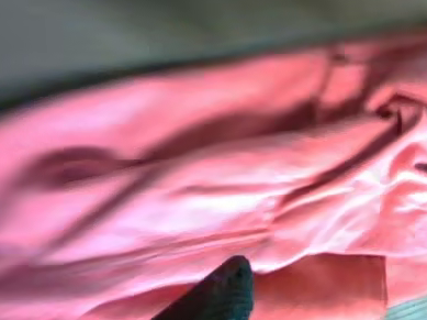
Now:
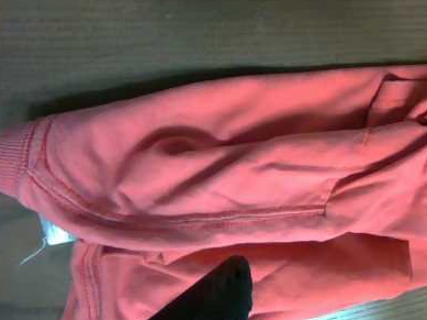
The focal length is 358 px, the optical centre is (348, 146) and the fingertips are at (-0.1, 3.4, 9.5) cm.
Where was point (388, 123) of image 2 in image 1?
[339, 119]
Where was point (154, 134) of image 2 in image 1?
[35, 162]
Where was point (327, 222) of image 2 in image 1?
[274, 249]
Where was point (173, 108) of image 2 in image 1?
[55, 125]
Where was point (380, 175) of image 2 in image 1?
[332, 187]
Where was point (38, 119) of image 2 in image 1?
out of view
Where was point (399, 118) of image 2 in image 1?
[352, 112]
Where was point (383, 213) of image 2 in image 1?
[345, 229]
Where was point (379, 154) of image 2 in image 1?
[327, 161]
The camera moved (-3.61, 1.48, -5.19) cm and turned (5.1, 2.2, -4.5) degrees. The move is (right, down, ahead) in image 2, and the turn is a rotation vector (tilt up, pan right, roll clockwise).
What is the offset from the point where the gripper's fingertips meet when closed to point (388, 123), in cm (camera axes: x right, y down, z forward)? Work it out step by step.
Same point in image 1: (339, 119)
Lens distortion: small
Corrected for the turn = (339, 119) rotated by (-5.1, -2.2, 4.5) degrees = (326, 150)
Parallax in x = 326 − 388 = -62 px
Pixels from centre = 326 − 348 = -22 px
Depth = (focal length × move right − pixels from centre × move ahead) / parallax = (358 × (-3.61) − (-22) × (-5.19)) / (-62) = (-1292.38 − 114.18) / (-62) = -1406.56 / (-62) = 22.7 cm
Right of the camera = (x − centre x) × depth / focal length = (388 − 348) × 22.7 / 358 = 2.5 cm
Down from the camera = (y − centre y) × depth / focal length = (123 − 146) × 22.7 / 358 = -1.5 cm
From the fingertips = (right, down, depth) − fingertips = (2.5, -1.5, 22.7) − (-0.1, 3.4, 9.5) = (2.6, -4.9, 13.2) cm
Would the fingertips close on that exact spot? no
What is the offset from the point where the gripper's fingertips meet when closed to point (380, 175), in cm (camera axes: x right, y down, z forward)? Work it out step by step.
Same point in image 1: (332, 187)
Lens distortion: small
Corrected for the turn = (332, 187) rotated by (-5.1, -2.2, 4.5) degrees = (313, 218)
Parallax in x = 313 − 380 = -67 px
Pixels from centre = 313 − 348 = -35 px
Depth = (focal length × move right − pixels from centre × move ahead) / parallax = (358 × (-3.61) − (-35) × (-5.19)) / (-67) = (-1292.38 − 181.65) / (-67) = -1474.03 / (-67) = 22.0 cm
Right of the camera = (x − centre x) × depth / focal length = (380 − 348) × 22.0 / 358 = 2.0 cm
Down from the camera = (y − centre y) × depth / focal length = (175 − 146) × 22.0 / 358 = 1.8 cm
From the fingertips = (right, down, depth) − fingertips = (2.0, 1.8, 22.0) − (-0.1, 3.4, 9.5) = (2.1, -1.6, 12.5) cm
Would the fingertips close on that exact spot? no
